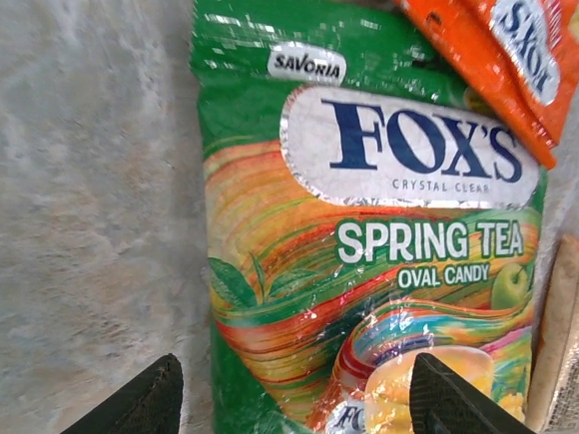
**Lateral shift needed to align the end effector with the yellow-orange packet seen at 522,52?
Options: 71mm to the right | 71mm to the left**
71mm to the right

**If we only count the gripper's forward direction, how far is the yellow-orange packet seen at 522,52 from the fingertips?
Options: 35mm | 66mm**
66mm

**up/down in my cam frame to face the yellow-orange packet seen at 522,52
Options: up | down**
up

